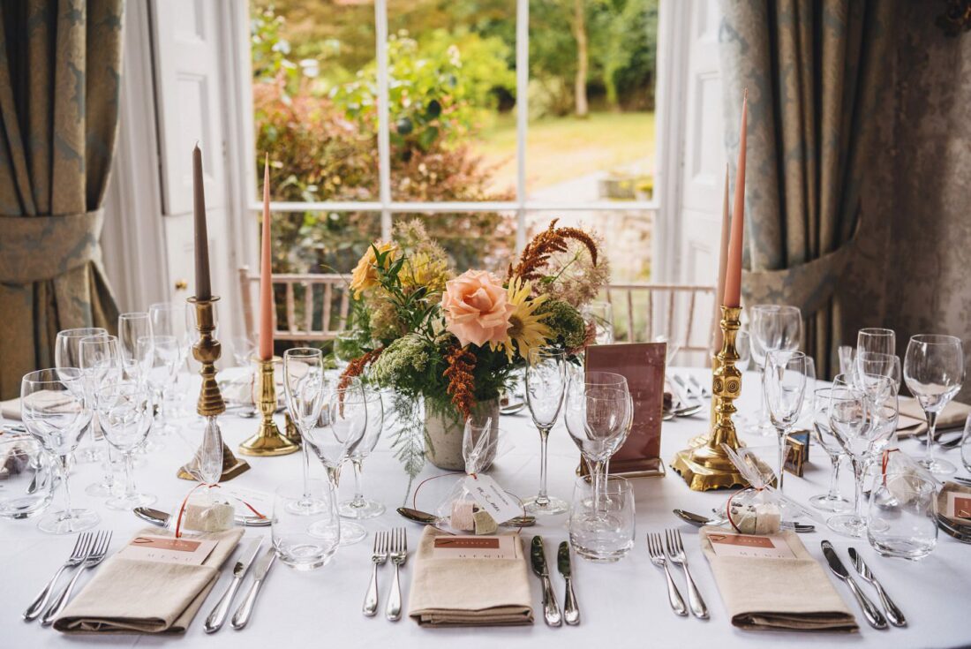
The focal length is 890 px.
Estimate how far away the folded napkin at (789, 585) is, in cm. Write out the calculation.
Opposite edges: (700, 530), (858, 627)
Actual size ≈ 22.5 cm
Apparent size = √((858 − 700)² + (627 − 530)²) = 185 px
Depth = focal length × actual size / apparent size = 890 × 22.5 / 185 = 108.2 cm
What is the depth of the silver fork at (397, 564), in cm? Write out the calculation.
Opposite edges: (399, 527), (394, 622)
Actual size ≈ 12.6 cm
Apparent size = √((399 − 394)² + (622 − 527)²) = 95 px
Depth = focal length × actual size / apparent size = 890 × 12.6 / 95 = 118.0 cm
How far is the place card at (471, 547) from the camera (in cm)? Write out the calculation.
Opposite edges: (432, 547), (519, 547)
Actual size ≈ 11.6 cm
Apparent size = 519 − 432 = 87 px
Depth = focal length × actual size / apparent size = 890 × 11.6 / 87 = 118.7 cm
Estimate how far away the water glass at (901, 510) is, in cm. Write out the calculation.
Opposite edges: (904, 471), (904, 559)
Actual size ≈ 12.0 cm
Apparent size = 559 − 471 = 88 px
Depth = focal length × actual size / apparent size = 890 × 12.0 / 88 = 121.4 cm
